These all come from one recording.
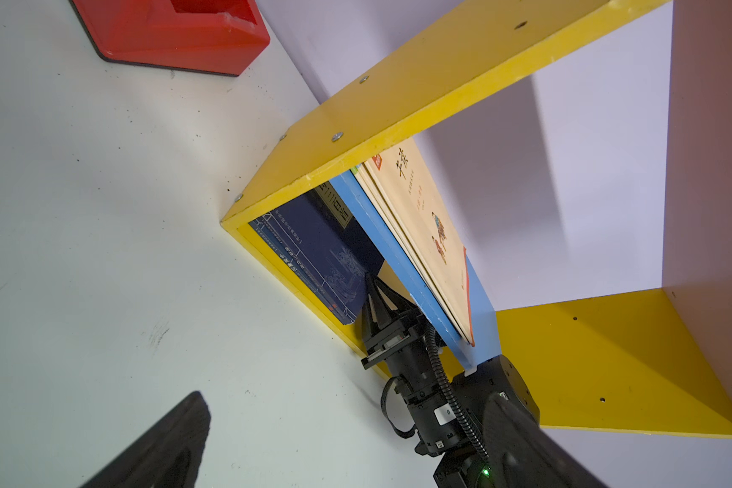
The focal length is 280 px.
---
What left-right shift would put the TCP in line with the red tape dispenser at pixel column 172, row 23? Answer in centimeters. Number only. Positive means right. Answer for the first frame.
-14.0

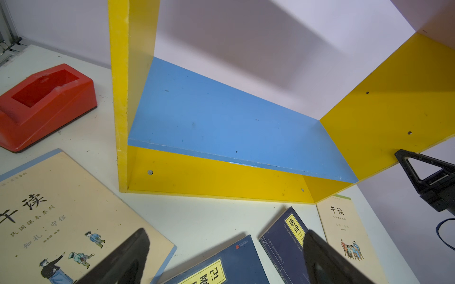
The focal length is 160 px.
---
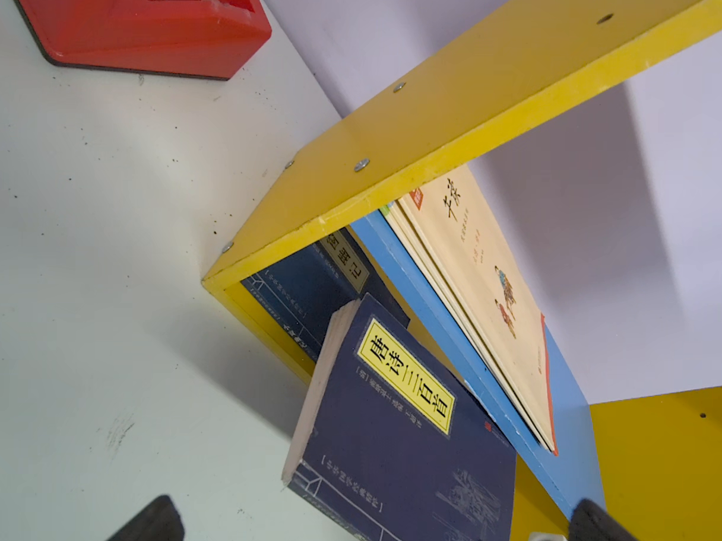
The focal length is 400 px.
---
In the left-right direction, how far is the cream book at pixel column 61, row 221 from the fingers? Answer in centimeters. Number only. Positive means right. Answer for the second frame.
-23.6

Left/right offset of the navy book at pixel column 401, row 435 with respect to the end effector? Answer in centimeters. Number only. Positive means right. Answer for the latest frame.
+1.7

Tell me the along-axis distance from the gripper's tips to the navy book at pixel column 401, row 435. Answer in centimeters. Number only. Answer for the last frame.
12.2

